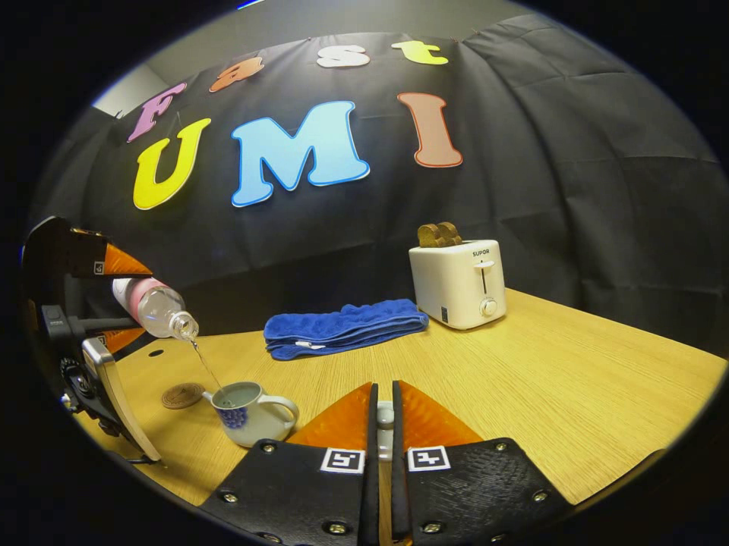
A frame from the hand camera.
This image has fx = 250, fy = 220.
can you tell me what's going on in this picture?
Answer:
a gripper on the left is tipping a bottle to pour into a mug on a wooden table, with a folded blue towel and a white toaster holding bread nearby, in front of a black backdrop with colourful letters.
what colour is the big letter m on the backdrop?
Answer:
light blue
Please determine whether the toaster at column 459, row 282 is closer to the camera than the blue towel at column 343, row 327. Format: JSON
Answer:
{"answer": true}
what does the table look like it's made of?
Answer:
it looks like light-coloured wood or a wood-effect surface.
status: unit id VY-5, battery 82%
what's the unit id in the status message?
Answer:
the unit id is VY-5.
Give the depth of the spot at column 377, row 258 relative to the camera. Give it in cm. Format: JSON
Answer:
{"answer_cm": 63.1}
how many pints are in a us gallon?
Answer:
8 pints
